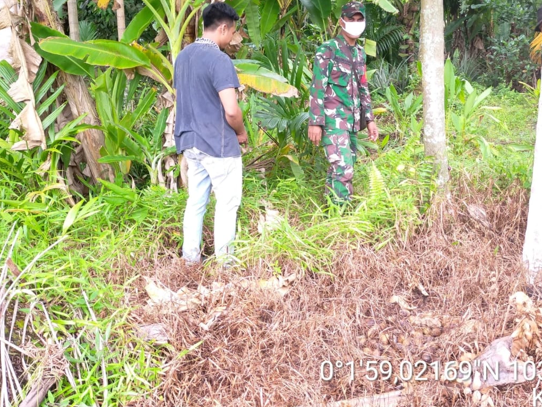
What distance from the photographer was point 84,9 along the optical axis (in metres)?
10.5

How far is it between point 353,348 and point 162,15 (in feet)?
10.6

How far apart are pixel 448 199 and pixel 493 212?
1.07 feet

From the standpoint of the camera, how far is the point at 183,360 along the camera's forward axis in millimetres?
2819

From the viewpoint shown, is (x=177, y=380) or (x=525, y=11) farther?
(x=525, y=11)

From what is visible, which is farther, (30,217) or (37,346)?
(30,217)

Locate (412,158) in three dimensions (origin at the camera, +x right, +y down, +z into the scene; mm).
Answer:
(1319, -421, 5125)

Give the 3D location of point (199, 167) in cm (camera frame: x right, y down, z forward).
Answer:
(-47, -24, 375)

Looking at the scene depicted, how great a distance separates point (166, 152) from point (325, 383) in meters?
2.48

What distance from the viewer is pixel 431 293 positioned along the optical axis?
10.7 ft

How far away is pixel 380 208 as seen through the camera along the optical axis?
158 inches

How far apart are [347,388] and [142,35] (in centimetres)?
954

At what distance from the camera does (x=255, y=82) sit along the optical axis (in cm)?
429

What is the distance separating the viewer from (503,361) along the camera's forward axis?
8.47ft

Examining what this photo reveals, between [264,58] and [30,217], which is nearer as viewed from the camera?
[30,217]

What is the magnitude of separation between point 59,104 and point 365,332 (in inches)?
127

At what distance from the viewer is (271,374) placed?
2.72m

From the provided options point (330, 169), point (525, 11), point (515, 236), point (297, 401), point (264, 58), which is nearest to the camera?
point (297, 401)

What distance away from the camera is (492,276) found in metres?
3.23

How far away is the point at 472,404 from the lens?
245cm

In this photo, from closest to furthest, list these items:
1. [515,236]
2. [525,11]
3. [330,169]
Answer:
1. [515,236]
2. [330,169]
3. [525,11]

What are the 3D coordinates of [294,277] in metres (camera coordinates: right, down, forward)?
(0.15, 0.44, 3.40)

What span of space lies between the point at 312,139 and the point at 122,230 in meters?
1.57
